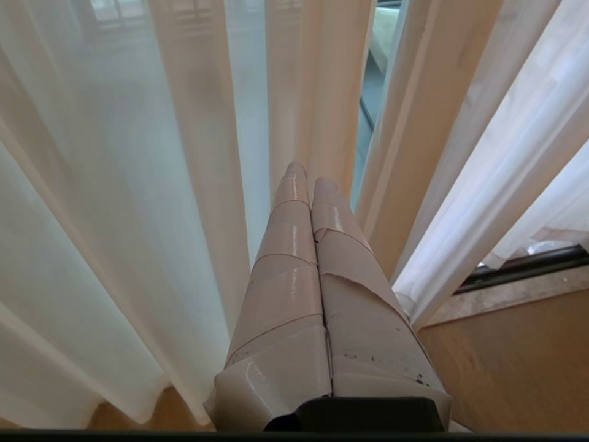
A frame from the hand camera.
the camera and pixel column 491, row 234 less than 360 mm apart? Return a boolean. false
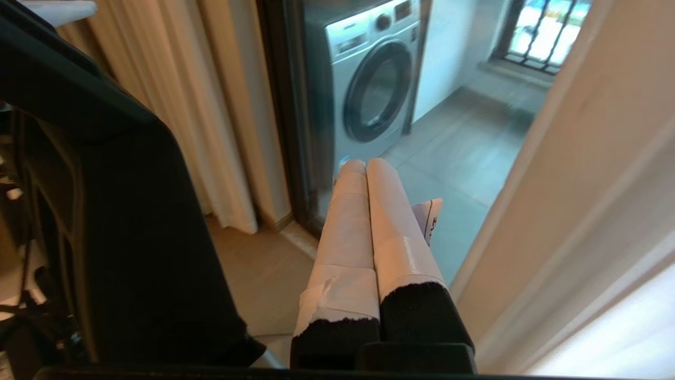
the camera and pixel column 261, row 212 less than 2400 mm apart? Return a boolean. true
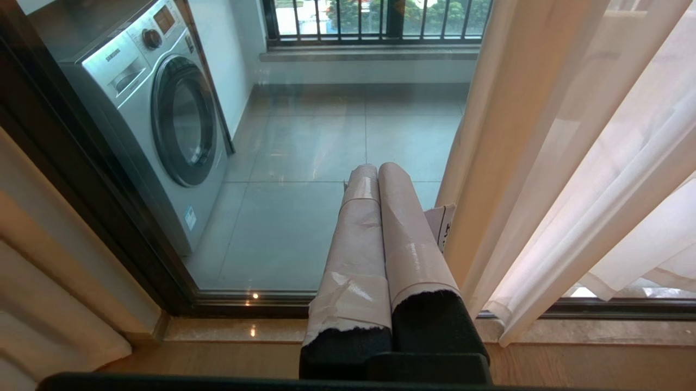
the camera and pixel column 658, row 302 less than 500 mm apart? Return a boolean. false
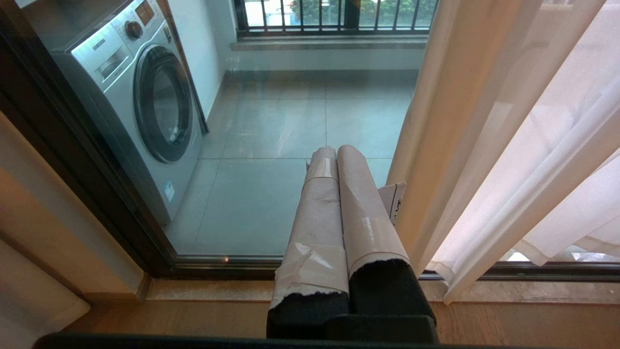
the camera and pixel column 239, row 279 less than 1600 mm apart? Return a boolean. true
